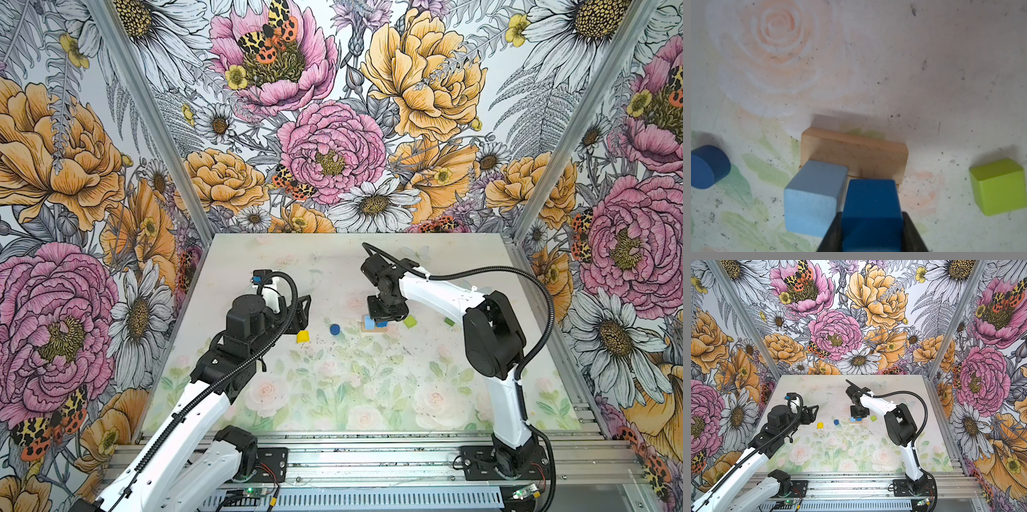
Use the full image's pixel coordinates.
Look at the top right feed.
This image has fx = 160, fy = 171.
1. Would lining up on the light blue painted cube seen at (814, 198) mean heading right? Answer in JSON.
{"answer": false}
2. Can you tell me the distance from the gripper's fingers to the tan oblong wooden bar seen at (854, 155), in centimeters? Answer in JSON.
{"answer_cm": 4.0}
